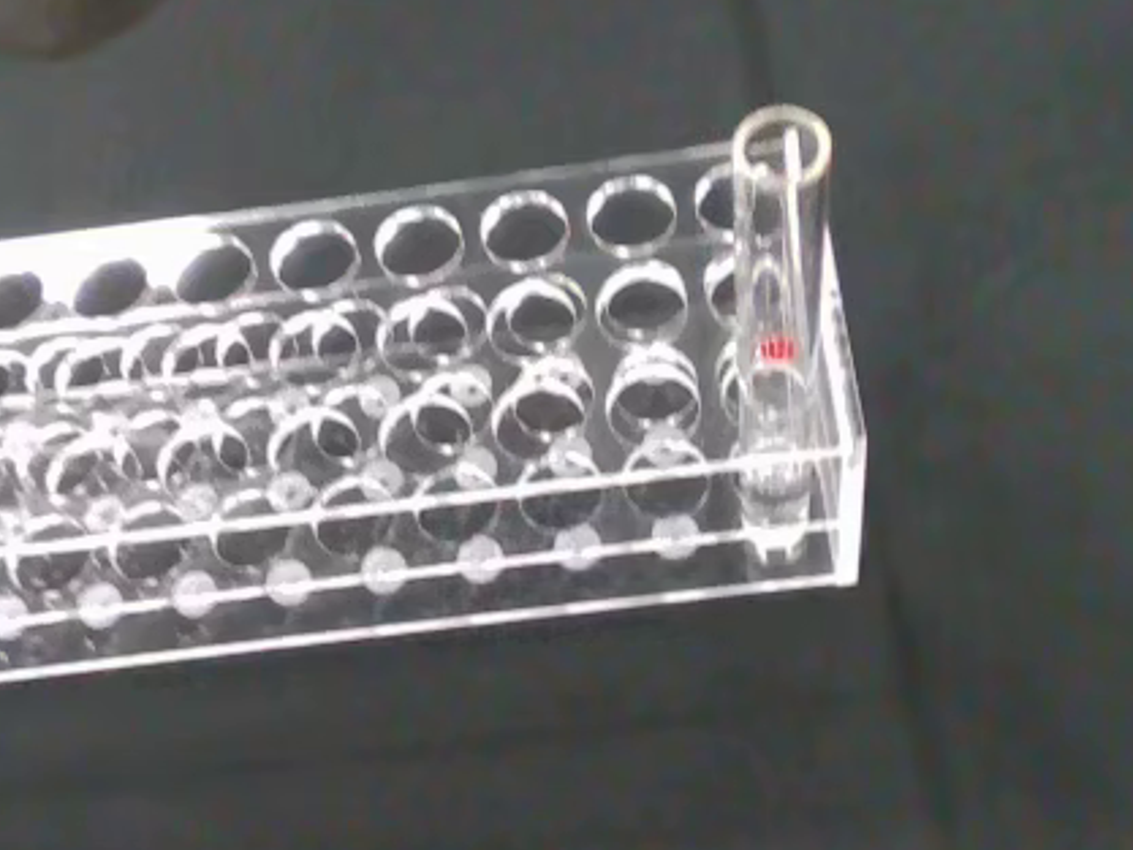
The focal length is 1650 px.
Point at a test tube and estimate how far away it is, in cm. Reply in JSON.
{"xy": [778, 142], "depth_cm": 28.4}
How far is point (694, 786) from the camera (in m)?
0.377
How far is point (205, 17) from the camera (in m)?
0.512
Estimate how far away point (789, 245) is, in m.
0.302
